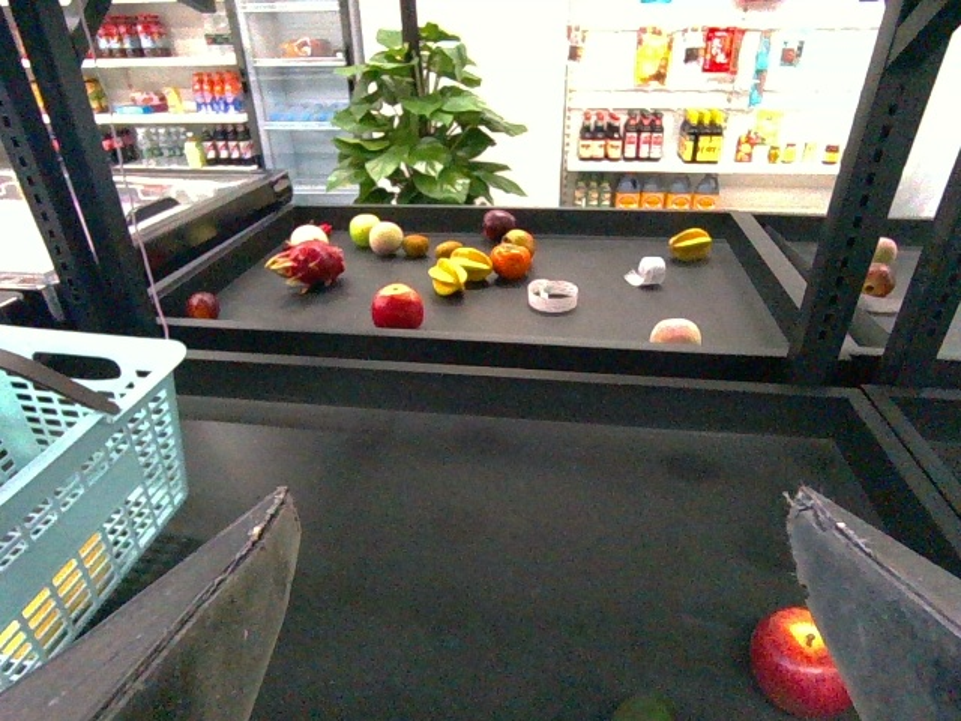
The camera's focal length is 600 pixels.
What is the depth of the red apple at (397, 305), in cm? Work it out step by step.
Physical size ~ 8.6 cm
Edge pixels: (373, 305), (422, 305)
Apparent size = 422 - 373 = 49 px
Distance from the camera = focal length * physical size / apparent size = 600 * 8.6 / 49 = 105.3 cm
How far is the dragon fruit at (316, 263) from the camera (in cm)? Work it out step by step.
Physical size ~ 13.7 cm
Edge pixels: (279, 274), (343, 256)
Apparent size = sqrt((343 - 279)**2 + (274 - 256)**2) = 66 px
Distance from the camera = focal length * physical size / apparent size = 600 * 13.7 / 66 = 124.5 cm
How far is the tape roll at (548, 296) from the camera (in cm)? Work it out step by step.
Physical size ~ 9.2 cm
Edge pixels: (529, 296), (577, 296)
Apparent size = 577 - 529 = 48 px
Distance from the camera = focal length * physical size / apparent size = 600 * 9.2 / 48 = 115.0 cm
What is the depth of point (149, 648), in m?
0.064
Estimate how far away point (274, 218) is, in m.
1.450
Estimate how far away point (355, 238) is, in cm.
144.7
